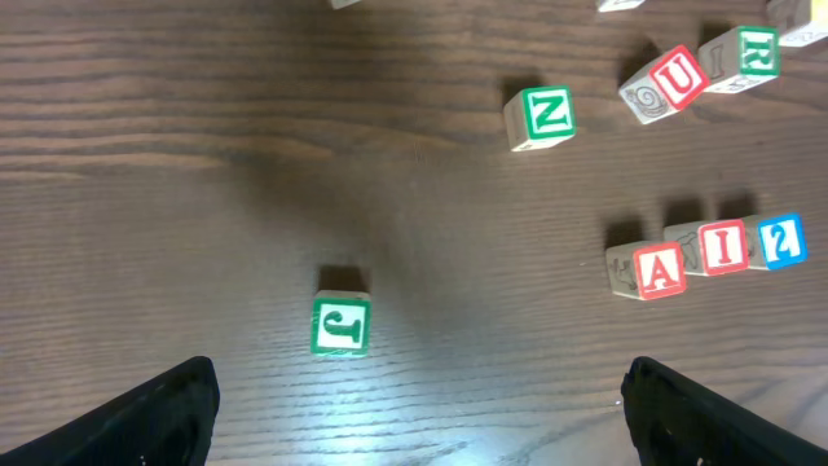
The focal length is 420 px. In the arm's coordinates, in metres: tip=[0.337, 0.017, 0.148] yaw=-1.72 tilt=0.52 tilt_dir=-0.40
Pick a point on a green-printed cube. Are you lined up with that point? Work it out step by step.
Green-printed cube: pixel (340, 330)
Going straight down, the gripper lands at: (377, 303)
Offset right in the image ≈ -0.020 m
Offset up in the image ≈ -0.010 m
Image right, in the arm's axes = (cos(yaw), sin(yaw)) = (cos(-1.72), sin(-1.72)) = (-0.149, -0.989)
Image up, in the arm's axes = (-sin(yaw), cos(yaw)) = (0.989, -0.149)
Move = offset right * image right + offset up * image up = -0.020 * (-0.149, -0.989) + (-0.010) * (0.989, -0.149) = (-0.007, 0.021) m
New position = tip + move = (0.337, 0.017) + (-0.007, 0.021) = (0.330, 0.038) m
Length of the move = sqrt((-0.007)^2 + 0.021^2) = 0.022 m
Lined up (within 0.02 m)? 0.022 >= 0.02, so no
